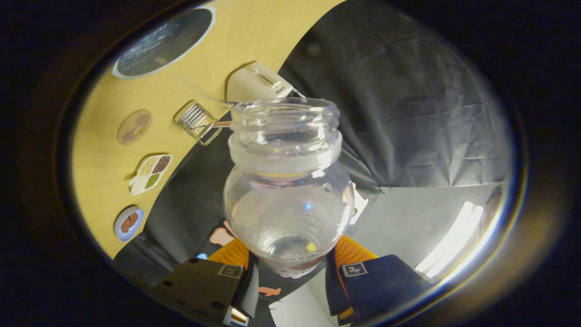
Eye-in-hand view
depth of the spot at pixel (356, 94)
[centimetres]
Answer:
Depth: 68.9cm.
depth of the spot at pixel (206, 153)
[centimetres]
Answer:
Depth: 65.8cm.
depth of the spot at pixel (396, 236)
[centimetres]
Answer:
Depth: 103.2cm.
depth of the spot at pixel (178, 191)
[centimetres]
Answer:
Depth: 56.7cm.
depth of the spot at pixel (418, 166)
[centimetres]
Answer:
Depth: 86.6cm.
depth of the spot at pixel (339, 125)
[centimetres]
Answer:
Depth: 93.3cm.
